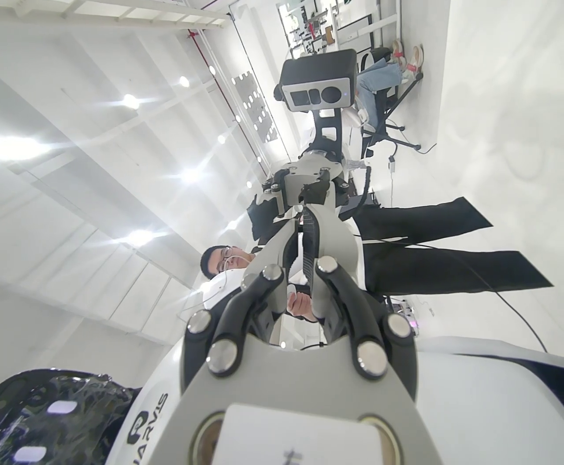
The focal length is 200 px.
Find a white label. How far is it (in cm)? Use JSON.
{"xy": [255, 435], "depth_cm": 4.5}
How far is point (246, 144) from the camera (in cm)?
652.2
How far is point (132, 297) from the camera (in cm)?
375.5
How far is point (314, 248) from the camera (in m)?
0.100
